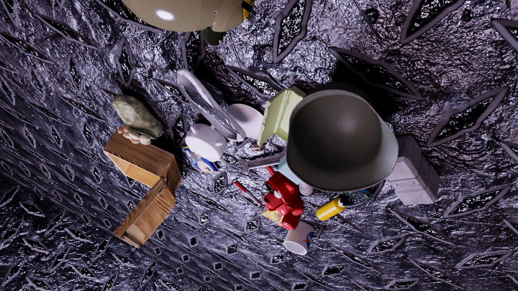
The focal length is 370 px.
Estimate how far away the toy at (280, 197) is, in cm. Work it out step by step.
Edges: (267, 166), (294, 229)
True size ≈ 21.7 cm
Size in the image = √((294 − 267)² + (229 − 166)²) = 69 px
Depth = focal length × true size ÷ size in the image = 370 × 21.7 ÷ 69 = 116.4 cm
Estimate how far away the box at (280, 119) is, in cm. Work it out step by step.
Edges: (285, 88), (262, 145)
True size ≈ 15.3 cm
Size in the image = √((285 − 262)² + (145 − 88)²) = 61 px
Depth = focal length × true size ÷ size in the image = 370 × 15.3 ÷ 61 = 92.8 cm
